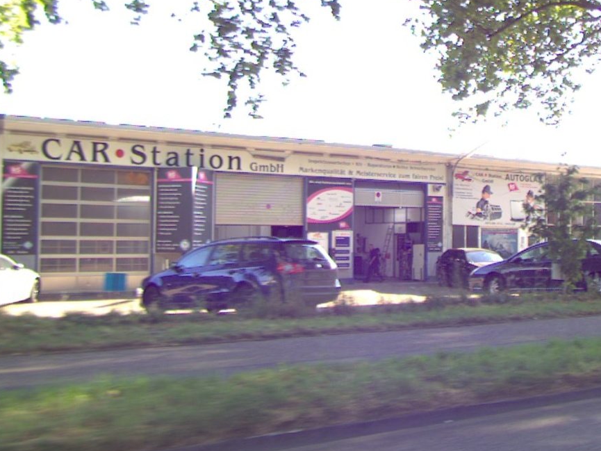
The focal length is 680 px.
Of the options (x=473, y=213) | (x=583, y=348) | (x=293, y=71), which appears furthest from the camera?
(x=473, y=213)

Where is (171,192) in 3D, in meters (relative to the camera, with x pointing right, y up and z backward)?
(-4.27, 1.09, -23.79)

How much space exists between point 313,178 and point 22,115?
1016 cm

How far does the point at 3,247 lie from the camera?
22308 mm

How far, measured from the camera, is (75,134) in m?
23.1

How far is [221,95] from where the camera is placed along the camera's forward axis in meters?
13.2

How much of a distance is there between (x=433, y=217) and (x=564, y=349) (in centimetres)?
2200

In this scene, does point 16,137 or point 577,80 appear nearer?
point 577,80

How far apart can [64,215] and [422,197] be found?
13975 mm

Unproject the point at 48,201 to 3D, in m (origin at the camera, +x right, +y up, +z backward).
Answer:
(-7.98, 0.77, -23.00)

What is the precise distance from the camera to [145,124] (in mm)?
23422

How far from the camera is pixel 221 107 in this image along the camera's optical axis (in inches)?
537

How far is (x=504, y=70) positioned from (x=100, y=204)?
13.7 metres

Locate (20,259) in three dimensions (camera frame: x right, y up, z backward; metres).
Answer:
(-8.63, -1.01, -22.51)

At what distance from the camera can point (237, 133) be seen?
24620 mm

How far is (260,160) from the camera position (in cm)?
2570

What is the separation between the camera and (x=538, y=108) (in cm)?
1985

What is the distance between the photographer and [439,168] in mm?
29140

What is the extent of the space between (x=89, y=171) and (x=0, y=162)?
262cm

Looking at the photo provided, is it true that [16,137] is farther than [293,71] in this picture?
Yes

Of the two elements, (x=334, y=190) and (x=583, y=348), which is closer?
(x=583, y=348)

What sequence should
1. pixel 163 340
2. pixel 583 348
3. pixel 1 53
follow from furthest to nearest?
pixel 1 53, pixel 163 340, pixel 583 348

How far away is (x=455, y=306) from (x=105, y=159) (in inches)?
612
